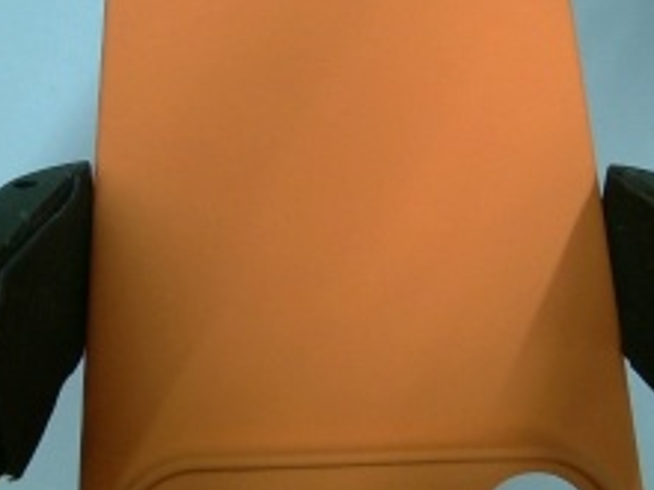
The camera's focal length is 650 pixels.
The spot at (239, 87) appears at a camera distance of 89 mm.
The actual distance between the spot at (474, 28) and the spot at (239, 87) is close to 36 mm.
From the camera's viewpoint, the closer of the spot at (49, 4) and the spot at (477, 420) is the spot at (477, 420).
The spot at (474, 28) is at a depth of 93 mm.
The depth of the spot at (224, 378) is 83 mm.
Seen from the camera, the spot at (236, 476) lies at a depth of 81 mm.
